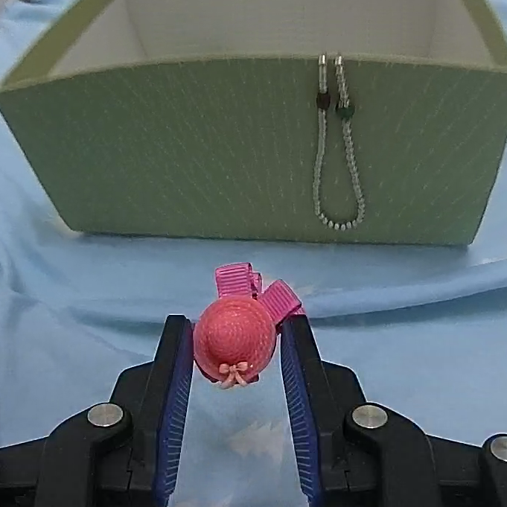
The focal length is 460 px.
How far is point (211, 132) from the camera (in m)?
0.199
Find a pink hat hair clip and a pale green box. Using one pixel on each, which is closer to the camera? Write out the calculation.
Pink hat hair clip: pixel (236, 330), depth ~ 11.6 cm
Pale green box: pixel (161, 109), depth ~ 19.5 cm
Compare the depths: 11.6 < 19.5
Answer: pink hat hair clip
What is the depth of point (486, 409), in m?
0.156
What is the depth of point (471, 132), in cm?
16.6
